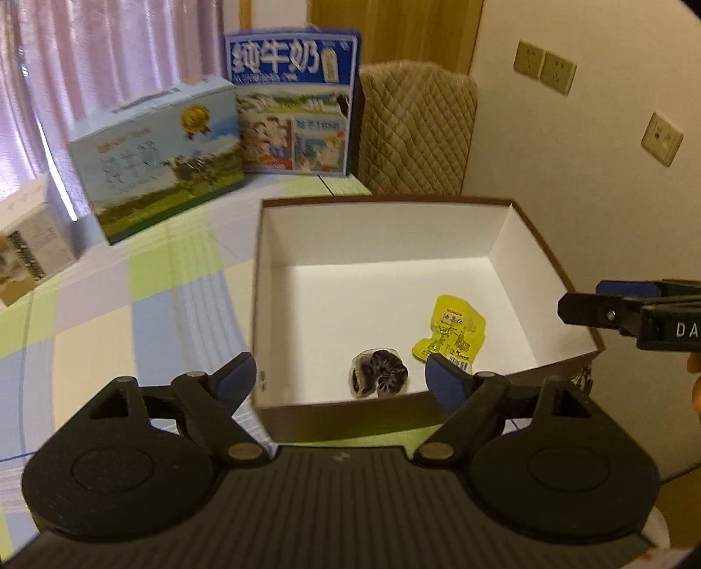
camera-to-point at <430, 255> distance (millimeters): 470
the point at <160, 227> depth estimate (millimeters): 493
distance from the point at <160, 227> to the point at <319, 121> (millimeters): 331
est. distance the point at <174, 61> to the point at <430, 255> (millimeters): 1275
the point at <363, 409> or the point at <383, 269> in front: point at <363, 409>
